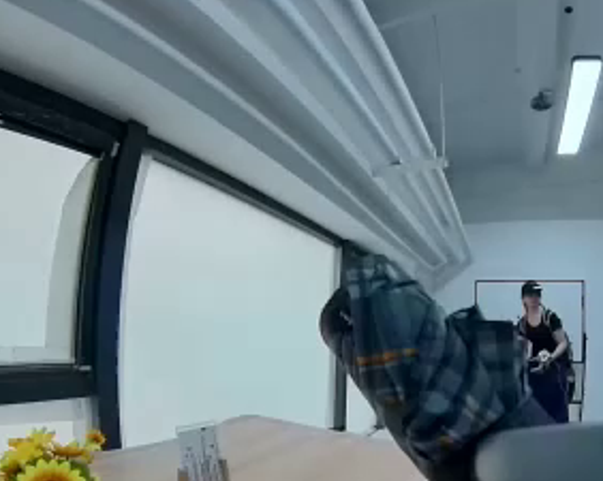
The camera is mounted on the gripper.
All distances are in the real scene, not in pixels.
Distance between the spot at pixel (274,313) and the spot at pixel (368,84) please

123.5cm

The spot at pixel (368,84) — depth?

125.6cm

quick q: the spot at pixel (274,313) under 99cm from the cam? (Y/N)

N

